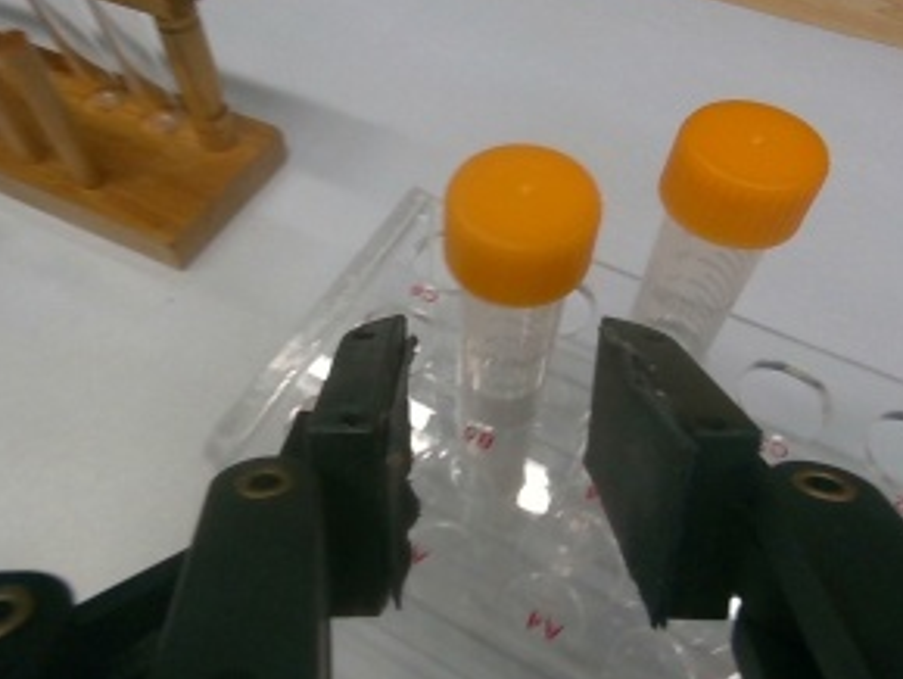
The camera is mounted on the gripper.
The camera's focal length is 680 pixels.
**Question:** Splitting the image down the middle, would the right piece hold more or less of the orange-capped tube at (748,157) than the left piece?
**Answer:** more

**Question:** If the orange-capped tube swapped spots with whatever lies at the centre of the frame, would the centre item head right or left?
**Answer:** right

